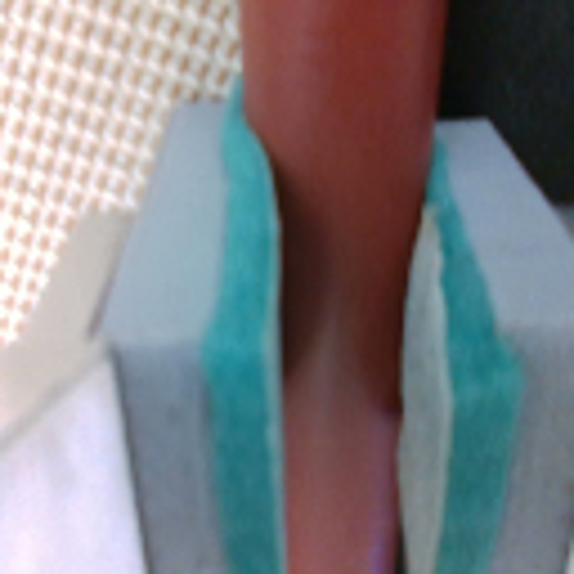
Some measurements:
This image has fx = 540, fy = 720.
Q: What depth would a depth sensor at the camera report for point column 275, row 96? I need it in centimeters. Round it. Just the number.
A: 7
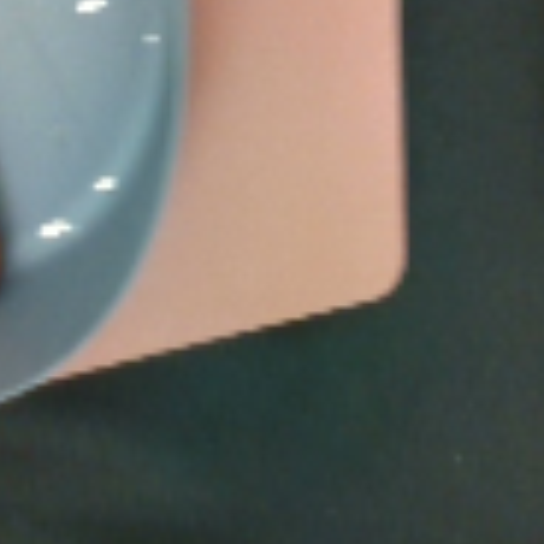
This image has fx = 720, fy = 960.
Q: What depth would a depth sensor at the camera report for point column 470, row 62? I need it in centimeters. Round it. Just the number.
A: 22
